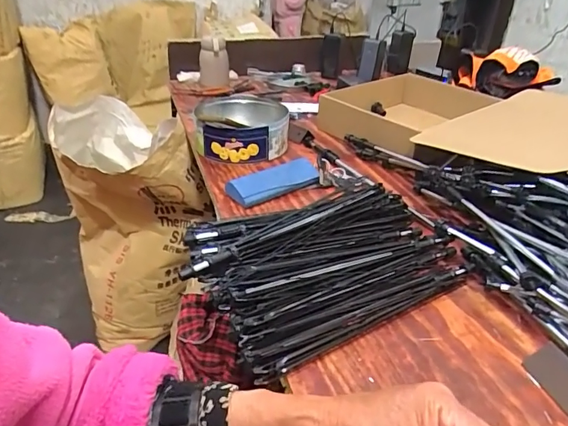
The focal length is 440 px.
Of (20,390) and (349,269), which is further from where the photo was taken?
(349,269)

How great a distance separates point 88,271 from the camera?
144.3 cm

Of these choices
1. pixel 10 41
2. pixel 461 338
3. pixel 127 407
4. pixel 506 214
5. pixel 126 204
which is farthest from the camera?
pixel 10 41

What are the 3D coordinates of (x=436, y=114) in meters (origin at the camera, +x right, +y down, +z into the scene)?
(0.425, -0.276, 1.225)

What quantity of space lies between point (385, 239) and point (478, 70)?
2.575 ft

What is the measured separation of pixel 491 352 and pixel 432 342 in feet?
0.208

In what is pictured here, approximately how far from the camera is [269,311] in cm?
48.1

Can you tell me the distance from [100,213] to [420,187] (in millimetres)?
997

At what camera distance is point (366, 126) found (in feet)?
3.191

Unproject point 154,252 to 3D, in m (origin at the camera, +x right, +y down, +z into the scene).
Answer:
(-0.387, 0.118, 1.318)

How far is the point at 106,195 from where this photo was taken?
1265 mm

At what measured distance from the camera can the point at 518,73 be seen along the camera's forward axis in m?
1.165

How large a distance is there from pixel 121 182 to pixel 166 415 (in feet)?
2.715

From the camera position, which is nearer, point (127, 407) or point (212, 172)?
point (127, 407)

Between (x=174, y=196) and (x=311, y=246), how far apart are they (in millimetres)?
615

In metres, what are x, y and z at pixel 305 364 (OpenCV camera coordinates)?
(0.023, 0.159, 0.459)

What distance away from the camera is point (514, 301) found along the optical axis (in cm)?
54.1

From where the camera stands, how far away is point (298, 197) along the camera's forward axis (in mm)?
775

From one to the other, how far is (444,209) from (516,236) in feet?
0.548

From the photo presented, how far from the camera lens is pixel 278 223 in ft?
2.027

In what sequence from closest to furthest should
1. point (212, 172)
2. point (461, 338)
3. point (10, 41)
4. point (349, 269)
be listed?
1. point (461, 338)
2. point (349, 269)
3. point (212, 172)
4. point (10, 41)

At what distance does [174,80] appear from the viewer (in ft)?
4.741

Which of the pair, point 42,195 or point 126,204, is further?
point 42,195
